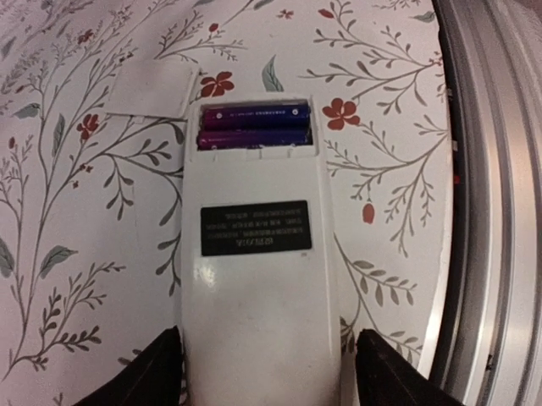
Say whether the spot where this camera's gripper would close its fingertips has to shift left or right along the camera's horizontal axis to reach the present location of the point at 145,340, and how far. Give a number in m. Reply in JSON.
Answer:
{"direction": "left", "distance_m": 0.051}

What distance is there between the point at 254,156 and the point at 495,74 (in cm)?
17.7

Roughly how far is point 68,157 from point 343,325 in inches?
6.07

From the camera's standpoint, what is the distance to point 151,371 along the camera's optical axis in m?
0.066

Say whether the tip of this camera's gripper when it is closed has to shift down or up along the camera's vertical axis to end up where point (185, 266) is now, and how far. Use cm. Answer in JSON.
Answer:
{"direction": "up", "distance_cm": 2.9}

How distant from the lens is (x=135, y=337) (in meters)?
0.101

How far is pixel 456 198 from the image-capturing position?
120 mm

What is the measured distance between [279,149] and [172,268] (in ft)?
0.207

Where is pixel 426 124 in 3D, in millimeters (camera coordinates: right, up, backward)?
(80, 38, -129)

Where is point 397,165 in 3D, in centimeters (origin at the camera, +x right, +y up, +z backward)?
(5.9, 1.5, -12.2)

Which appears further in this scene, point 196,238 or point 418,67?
point 418,67

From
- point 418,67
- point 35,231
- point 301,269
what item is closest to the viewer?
point 301,269

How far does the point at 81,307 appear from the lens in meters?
0.104

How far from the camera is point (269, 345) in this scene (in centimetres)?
8.4

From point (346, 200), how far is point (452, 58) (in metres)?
0.130

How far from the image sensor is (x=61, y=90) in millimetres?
142

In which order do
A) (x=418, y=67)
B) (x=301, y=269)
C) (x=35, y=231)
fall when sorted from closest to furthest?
(x=301, y=269) < (x=35, y=231) < (x=418, y=67)

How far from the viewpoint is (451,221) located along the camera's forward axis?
4.51 inches

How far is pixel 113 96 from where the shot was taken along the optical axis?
0.137 meters

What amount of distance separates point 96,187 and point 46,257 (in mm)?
45

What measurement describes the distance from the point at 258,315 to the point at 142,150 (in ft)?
0.298

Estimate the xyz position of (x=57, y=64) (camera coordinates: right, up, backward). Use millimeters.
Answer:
(-148, 94, -150)

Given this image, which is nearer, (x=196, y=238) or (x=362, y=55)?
(x=196, y=238)

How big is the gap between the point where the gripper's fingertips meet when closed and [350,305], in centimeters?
3.5

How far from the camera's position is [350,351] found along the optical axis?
99 millimetres

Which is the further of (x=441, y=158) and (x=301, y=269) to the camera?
(x=441, y=158)

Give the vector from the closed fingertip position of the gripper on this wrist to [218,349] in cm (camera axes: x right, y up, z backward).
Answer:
(-1.7, 0.3, 0.9)
